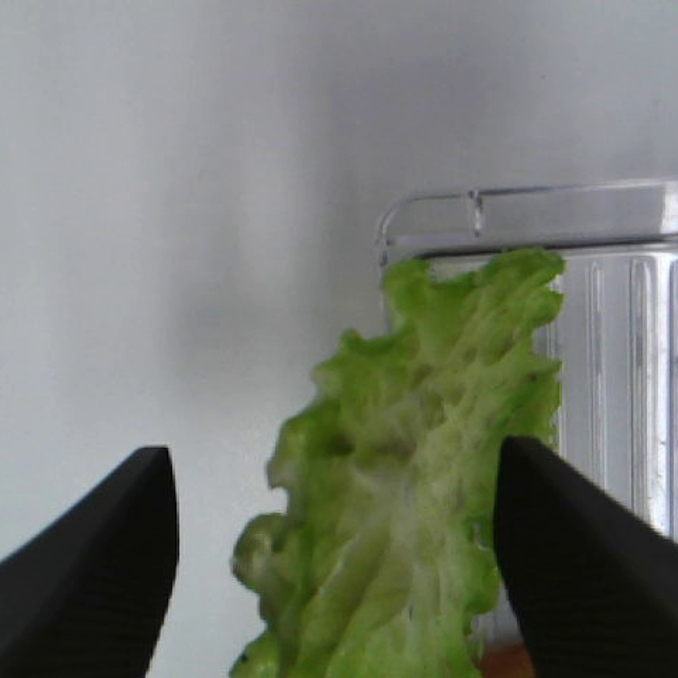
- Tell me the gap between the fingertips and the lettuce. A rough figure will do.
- About 2 cm straight-line.
